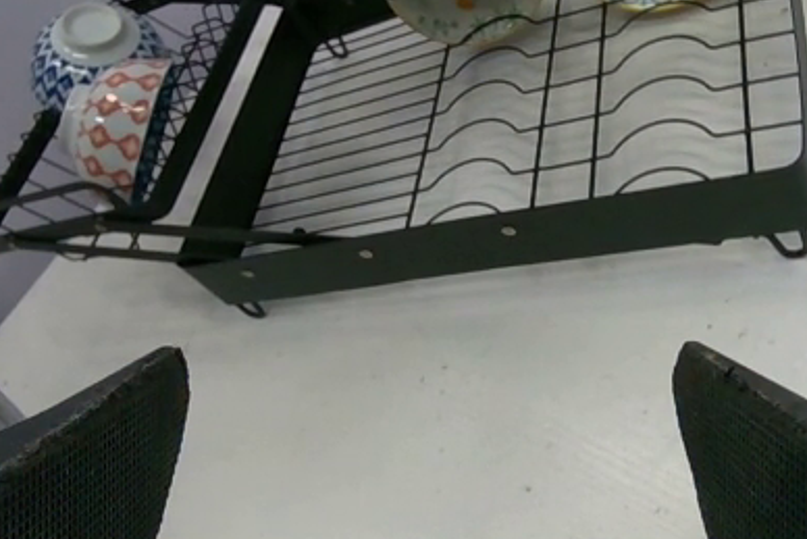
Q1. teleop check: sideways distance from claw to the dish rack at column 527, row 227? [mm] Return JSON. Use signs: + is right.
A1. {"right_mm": 49}

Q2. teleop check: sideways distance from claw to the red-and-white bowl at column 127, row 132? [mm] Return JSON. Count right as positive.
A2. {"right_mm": -193}

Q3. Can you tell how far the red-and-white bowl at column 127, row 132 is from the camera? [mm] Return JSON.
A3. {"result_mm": 510}

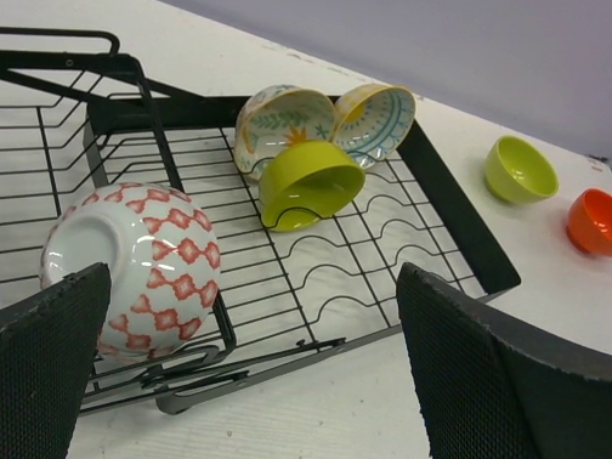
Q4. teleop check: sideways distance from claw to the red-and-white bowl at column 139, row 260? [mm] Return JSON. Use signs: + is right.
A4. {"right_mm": -62}

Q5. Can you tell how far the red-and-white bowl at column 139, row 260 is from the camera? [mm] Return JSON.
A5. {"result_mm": 249}

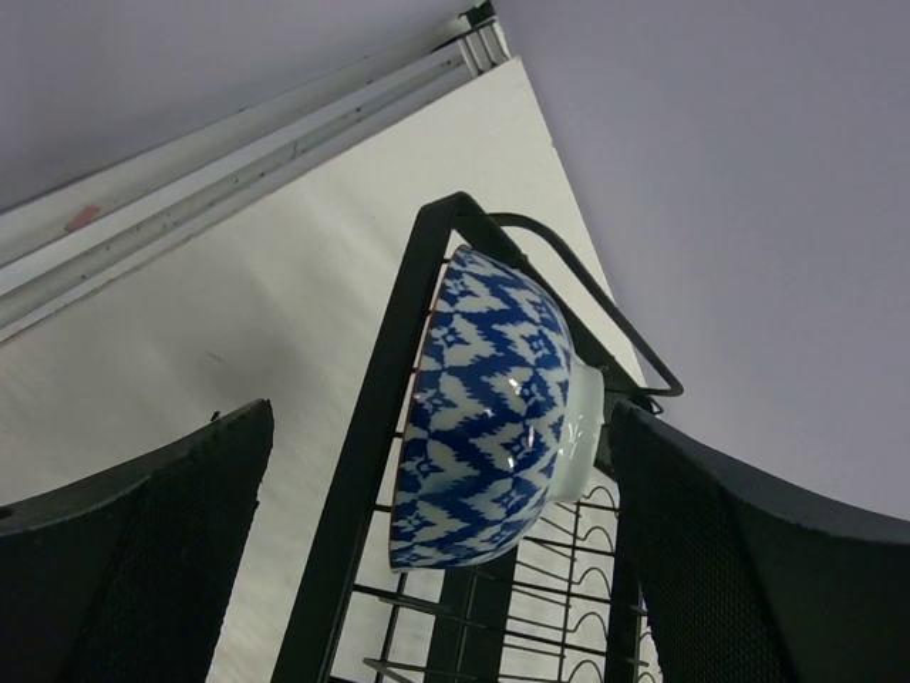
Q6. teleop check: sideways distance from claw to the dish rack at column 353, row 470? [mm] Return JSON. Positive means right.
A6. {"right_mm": -25}

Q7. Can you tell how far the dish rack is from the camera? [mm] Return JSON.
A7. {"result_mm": 165}

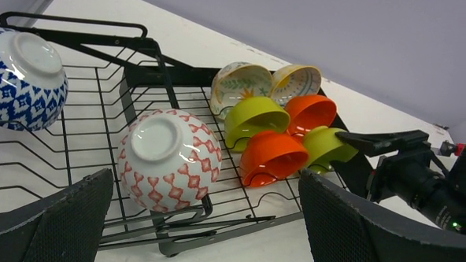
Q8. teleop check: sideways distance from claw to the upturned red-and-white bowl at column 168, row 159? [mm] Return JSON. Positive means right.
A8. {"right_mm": -38}

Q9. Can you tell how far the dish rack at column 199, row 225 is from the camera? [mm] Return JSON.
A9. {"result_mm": 324}

